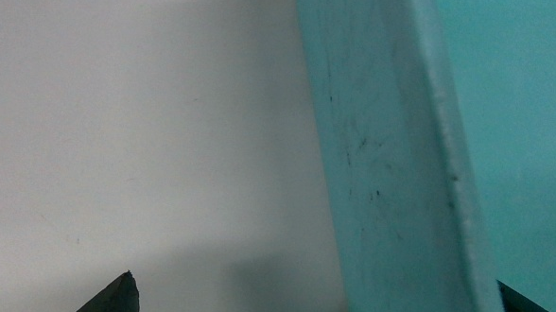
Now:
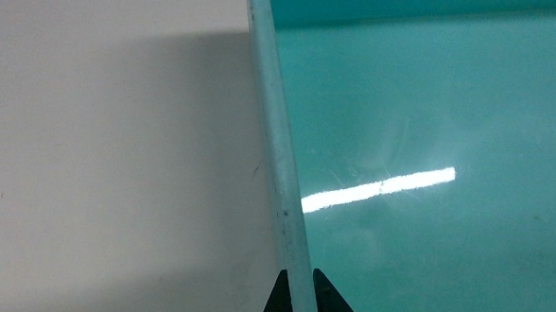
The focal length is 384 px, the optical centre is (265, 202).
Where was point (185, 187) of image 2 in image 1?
[261, 218]
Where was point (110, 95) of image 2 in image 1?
[165, 120]
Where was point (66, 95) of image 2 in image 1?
[118, 125]
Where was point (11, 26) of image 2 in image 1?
[51, 52]
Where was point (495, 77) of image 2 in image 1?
out of view
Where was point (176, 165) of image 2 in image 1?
[248, 194]
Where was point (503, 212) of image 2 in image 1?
out of view
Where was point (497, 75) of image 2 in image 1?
out of view
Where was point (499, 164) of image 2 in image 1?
out of view
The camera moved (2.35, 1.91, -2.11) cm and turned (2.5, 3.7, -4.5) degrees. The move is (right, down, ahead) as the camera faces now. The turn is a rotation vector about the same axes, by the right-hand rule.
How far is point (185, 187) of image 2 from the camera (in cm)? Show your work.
In image 1: (261, 218)
Lens distortion: small
With the camera's turn undone = (261, 218) rotated by (-2.5, -3.7, 4.5) degrees = (234, 234)
Shift in x = 234 - 185 = 49 px
Pixels from centre = 234 - 265 = -31 px
Depth = (focal length * move right - pixels from centre * move ahead) / shift = (384 * 2.35 - (-31) * (-2.11)) / 49 = (902.4 - 65.41) / 49 = 836.99 / 49 = 17.1 cm
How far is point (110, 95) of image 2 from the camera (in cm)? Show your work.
In image 1: (165, 120)
Lens distortion: small
With the camera's turn undone = (165, 120) rotated by (-2.5, -3.7, 4.5) degrees = (145, 127)
Shift in x = 145 - 110 = 35 px
Pixels from centre = 145 - 265 = -120 px
Depth = (focal length * move right - pixels from centre * move ahead) / shift = (384 * 2.35 - (-120) * (-2.11)) / 35 = (902.4 - 253.2) / 35 = 649.2 / 35 = 18.5 cm
